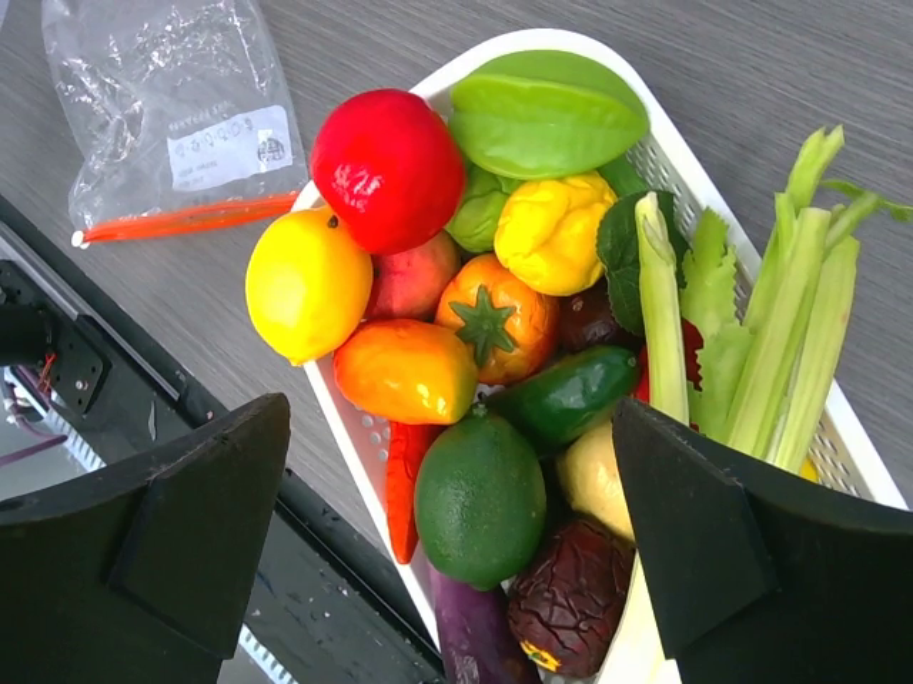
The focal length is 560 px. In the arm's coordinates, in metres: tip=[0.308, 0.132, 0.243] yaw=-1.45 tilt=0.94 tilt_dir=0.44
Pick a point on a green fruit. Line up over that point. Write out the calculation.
Green fruit: pixel (480, 485)
Spot straight below the gripper: (559, 379)
Gap right in the image ≈ -0.032 m
Gap up in the image ≈ -0.049 m
Image right, in the arm's axes = (cos(yaw), sin(yaw)) = (cos(-1.45), sin(-1.45)) = (0.121, -0.993)
Image up, in the arm's axes = (-sin(yaw), cos(yaw)) = (0.993, 0.121)
Move = gap right × image right + gap up × image up = -0.032 × (0.121, -0.993) + (-0.049) × (0.993, 0.121) = (-0.053, 0.026) m
Goal = tip + move = (0.308, 0.132) + (-0.053, 0.026) = (0.255, 0.158) m
Distance to move = √((-0.053)² + 0.026²) = 0.059 m
Lined up to begin with (within 0.02 m)? 0.059 ≥ 0.02, so no
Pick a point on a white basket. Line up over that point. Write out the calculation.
White basket: pixel (845, 456)
Spot straight below the gripper: (559, 379)
Gap right in the image ≈ 0.119 m
Gap up in the image ≈ -0.027 m
Image right, in the arm's axes = (cos(yaw), sin(yaw)) = (cos(-1.45), sin(-1.45)) = (0.121, -0.993)
Image up, in the arm's axes = (-sin(yaw), cos(yaw)) = (0.993, 0.121)
Move = gap right × image right + gap up × image up = 0.119 × (0.121, -0.993) + (-0.027) × (0.993, 0.121) = (-0.012, -0.121) m
Goal = tip + move = (0.308, 0.132) + (-0.012, -0.121) = (0.296, 0.011) m
Distance to move = √((-0.012)² + (-0.121)²) = 0.122 m
Lined up to begin with (within 0.02 m)? 0.122 ≥ 0.02, so no
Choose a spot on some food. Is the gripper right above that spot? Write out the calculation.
Food: pixel (303, 255)
Spot straight below the gripper: (559, 379)
Gap right in the image ≈ -0.126 m
Gap up in the image ≈ 0.062 m
Image right, in the arm's axes = (cos(yaw), sin(yaw)) = (cos(-1.45), sin(-1.45)) = (0.121, -0.993)
Image up, in the arm's axes = (-sin(yaw), cos(yaw)) = (0.993, 0.121)
Move = gap right × image right + gap up × image up = -0.126 × (0.121, -0.993) + 0.062 × (0.993, 0.121) = (0.046, 0.133) m
Goal = tip + move = (0.308, 0.132) + (0.046, 0.133) = (0.354, 0.265) m
Distance to move = √(0.046² + 0.133²) = 0.141 m
Lined up (within 0.02 m)? 0.141 ≥ 0.02, so no
